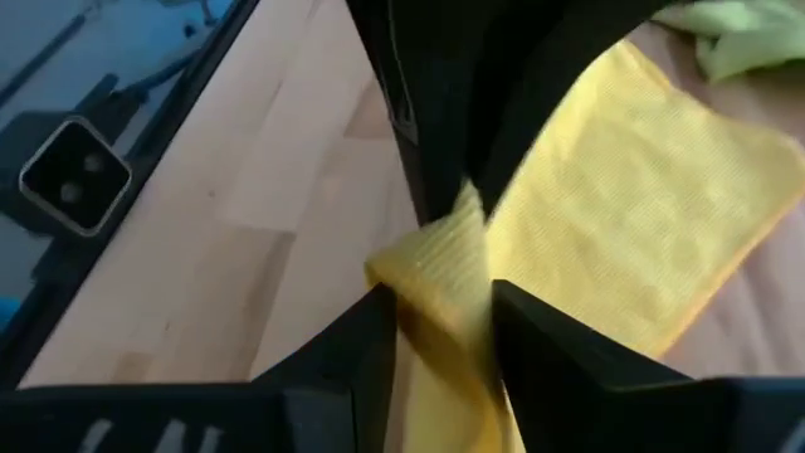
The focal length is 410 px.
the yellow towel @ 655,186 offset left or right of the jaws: 0.104 m right
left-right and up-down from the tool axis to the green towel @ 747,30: 0.219 m right, 0.085 m up
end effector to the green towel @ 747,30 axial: 0.210 m
